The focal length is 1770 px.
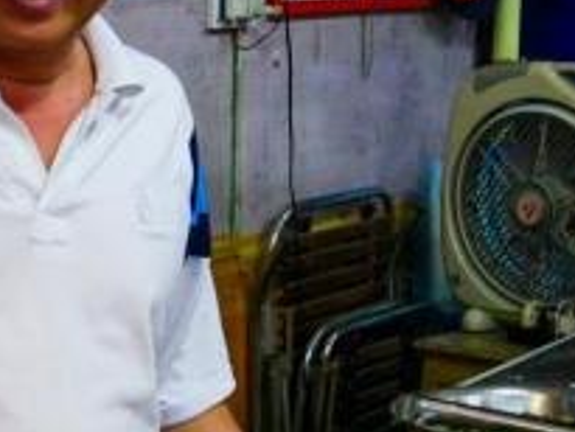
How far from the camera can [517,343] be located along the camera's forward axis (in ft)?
15.2

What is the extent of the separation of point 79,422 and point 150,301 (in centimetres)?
18

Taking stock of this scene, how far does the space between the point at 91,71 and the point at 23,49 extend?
0.17 m

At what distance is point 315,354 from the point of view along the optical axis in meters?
4.72

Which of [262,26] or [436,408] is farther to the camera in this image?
[262,26]

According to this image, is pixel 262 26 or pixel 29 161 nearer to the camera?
pixel 29 161

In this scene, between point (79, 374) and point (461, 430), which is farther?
point (461, 430)

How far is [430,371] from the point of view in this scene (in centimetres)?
476

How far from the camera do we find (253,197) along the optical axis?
4.63m

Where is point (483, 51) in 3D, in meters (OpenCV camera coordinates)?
(0.63, -0.53, 5.70)

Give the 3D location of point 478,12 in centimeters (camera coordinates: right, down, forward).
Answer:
(58, -62, 546)

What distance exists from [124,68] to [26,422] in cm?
46

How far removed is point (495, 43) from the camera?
5.53 metres

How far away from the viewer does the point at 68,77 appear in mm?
2049

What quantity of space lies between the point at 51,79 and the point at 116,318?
0.29 metres

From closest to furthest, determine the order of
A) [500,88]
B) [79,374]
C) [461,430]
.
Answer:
[79,374], [461,430], [500,88]

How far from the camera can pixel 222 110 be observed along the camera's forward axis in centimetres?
449

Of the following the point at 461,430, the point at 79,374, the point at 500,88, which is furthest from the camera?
the point at 500,88

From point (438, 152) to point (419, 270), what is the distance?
39 centimetres

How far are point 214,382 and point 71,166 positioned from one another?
0.39 metres

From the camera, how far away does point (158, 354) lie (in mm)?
2105

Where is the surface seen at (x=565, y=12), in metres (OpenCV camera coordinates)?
(0.87, -0.64, 5.60)

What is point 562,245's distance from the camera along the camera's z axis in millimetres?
4362
